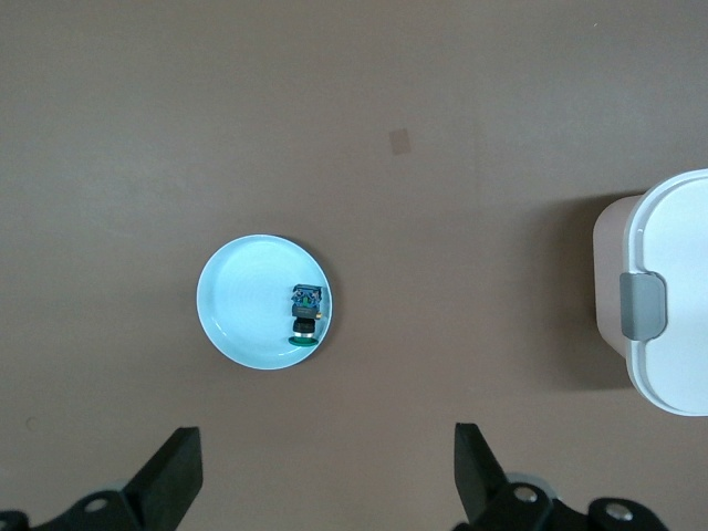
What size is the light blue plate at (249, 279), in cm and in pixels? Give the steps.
Physical span ≈ 18.2 cm
Opposite edges: (197, 302), (331, 302)
Apparent span = 331 − 197 = 134 px
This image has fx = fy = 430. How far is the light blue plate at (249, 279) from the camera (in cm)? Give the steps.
Distance = focal length × physical span ÷ apparent span = 430 × 18.2 ÷ 134 = 58.4 cm
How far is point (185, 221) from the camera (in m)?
0.585
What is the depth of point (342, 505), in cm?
62.7
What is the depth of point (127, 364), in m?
0.625
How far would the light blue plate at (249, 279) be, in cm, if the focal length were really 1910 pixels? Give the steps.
Distance = focal length × physical span ÷ apparent span = 1910 × 18.2 ÷ 134 = 259.4 cm
